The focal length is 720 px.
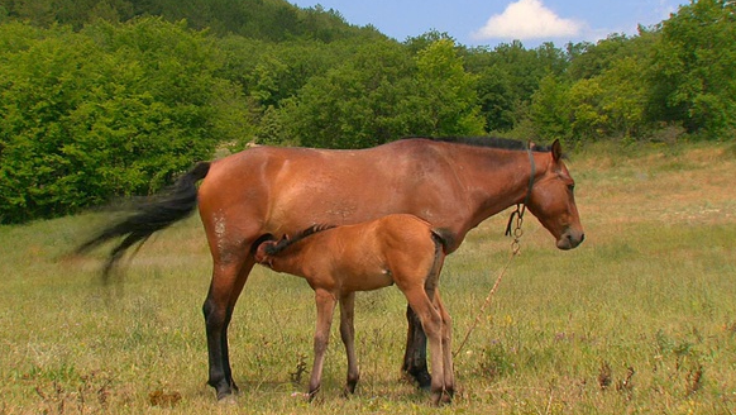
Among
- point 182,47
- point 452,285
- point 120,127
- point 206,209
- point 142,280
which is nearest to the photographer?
point 206,209

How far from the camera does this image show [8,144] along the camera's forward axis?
1321 inches

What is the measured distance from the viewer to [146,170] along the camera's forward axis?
126 ft

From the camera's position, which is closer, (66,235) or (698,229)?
(698,229)

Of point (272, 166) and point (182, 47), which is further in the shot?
point (182, 47)

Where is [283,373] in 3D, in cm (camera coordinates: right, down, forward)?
(-83, 164, 710)

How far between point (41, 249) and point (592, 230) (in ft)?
60.2

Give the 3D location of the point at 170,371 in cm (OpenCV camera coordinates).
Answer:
(-196, 162, 710)

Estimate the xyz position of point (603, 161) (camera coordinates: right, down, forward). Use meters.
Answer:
(13.89, -2.72, 42.65)

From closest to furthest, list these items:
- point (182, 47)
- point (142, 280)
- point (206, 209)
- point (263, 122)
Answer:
point (206, 209), point (142, 280), point (182, 47), point (263, 122)

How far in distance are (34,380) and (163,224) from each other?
6.26 ft

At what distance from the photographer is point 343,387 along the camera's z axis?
6497mm

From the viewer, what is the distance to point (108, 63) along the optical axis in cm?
3951

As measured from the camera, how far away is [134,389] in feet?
20.8

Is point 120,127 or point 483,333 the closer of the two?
point 483,333

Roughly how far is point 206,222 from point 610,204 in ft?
82.5

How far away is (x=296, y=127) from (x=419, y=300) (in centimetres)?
5612

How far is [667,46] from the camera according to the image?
5676cm

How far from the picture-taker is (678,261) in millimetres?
15854

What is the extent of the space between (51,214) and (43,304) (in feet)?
84.7

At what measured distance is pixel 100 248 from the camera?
7292 millimetres

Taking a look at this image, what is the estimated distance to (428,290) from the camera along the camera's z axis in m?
6.08

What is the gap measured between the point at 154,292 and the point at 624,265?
984 centimetres
